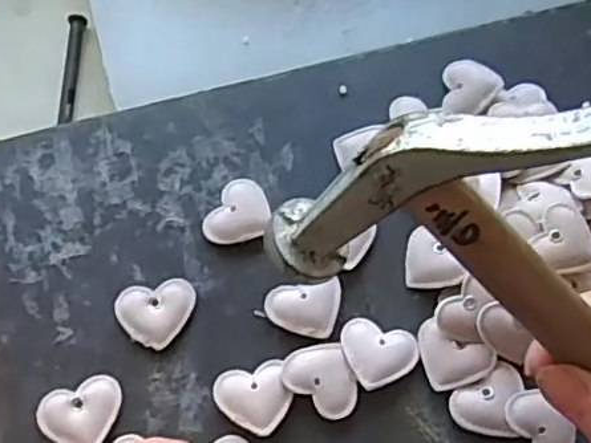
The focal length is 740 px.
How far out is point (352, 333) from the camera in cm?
32.7

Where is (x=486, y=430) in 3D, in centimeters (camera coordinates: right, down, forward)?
(8.1, 8.8, 31.0)

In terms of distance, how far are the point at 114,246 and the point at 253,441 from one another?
0.362 ft

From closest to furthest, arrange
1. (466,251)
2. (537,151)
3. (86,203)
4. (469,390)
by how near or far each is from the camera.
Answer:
(537,151) < (466,251) < (469,390) < (86,203)

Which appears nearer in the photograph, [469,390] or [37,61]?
[469,390]

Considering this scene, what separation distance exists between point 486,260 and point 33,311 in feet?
0.676

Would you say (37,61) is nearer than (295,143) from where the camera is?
No

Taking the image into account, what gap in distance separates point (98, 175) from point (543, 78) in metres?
0.229

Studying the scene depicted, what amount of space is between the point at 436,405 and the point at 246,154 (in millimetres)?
148

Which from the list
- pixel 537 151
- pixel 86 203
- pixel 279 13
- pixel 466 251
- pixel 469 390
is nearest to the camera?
pixel 537 151

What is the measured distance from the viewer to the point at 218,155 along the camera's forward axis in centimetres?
36.5

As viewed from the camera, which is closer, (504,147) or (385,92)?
(504,147)

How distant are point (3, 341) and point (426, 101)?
0.758ft

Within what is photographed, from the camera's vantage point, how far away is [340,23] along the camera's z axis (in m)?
0.398

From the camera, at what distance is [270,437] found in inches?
12.25

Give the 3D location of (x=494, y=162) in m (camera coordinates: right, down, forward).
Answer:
(0.055, -0.016, 0.203)

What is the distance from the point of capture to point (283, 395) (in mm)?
315

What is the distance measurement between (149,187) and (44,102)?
0.299 feet

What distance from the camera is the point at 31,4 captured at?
0.427 meters

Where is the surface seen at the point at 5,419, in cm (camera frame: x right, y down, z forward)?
(-12.3, 8.4, 31.8)

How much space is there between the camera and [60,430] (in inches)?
12.26

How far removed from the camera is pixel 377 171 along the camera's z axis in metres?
0.220

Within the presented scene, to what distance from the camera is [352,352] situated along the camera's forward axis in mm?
323
